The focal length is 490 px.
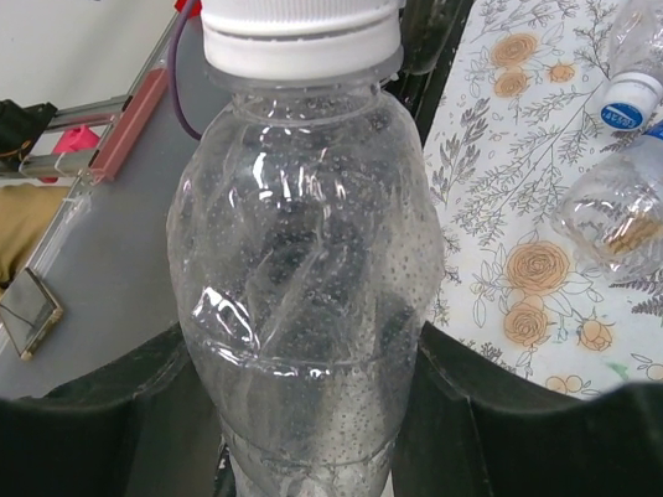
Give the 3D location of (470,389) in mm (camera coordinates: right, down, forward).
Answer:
(22, 22, 77)

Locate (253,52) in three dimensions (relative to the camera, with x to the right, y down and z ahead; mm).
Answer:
(-10, -26, 64)

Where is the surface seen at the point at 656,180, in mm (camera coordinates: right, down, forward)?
(191, -40, 291)

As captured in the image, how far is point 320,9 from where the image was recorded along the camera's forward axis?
0.06 meters

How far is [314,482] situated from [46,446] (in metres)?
0.06

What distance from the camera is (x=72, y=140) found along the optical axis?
2.714ft

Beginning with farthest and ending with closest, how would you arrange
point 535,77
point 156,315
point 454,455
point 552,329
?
point 156,315 → point 535,77 → point 552,329 → point 454,455

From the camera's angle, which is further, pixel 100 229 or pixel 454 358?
pixel 100 229

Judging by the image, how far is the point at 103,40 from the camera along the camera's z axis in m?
2.02

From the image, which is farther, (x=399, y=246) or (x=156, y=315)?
(x=156, y=315)

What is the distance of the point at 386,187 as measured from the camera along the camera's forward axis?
76 mm

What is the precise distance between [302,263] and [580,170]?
1.095 feet

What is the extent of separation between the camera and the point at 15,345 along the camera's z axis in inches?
23.89

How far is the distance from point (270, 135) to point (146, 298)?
0.51 meters

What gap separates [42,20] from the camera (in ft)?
6.01

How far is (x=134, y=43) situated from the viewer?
6.986 feet

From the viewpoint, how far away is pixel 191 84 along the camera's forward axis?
0.73 m

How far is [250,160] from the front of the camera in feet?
0.24

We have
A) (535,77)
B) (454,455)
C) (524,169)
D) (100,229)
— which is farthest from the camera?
(100,229)

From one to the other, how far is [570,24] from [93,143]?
720 millimetres

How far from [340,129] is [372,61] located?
0.01 metres

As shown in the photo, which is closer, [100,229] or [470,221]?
[470,221]

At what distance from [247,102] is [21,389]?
2.130 feet
